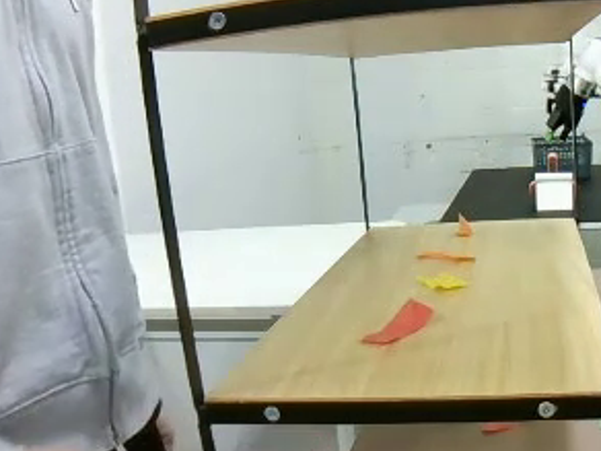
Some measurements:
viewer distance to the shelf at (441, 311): 43.3 cm
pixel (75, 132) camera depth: 63.7 cm
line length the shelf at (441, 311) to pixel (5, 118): 36.7 cm
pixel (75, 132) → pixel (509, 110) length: 303.1 cm
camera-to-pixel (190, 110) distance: 230.2 cm
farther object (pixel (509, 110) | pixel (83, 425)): Pixel (509, 110)
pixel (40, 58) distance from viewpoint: 60.7 cm
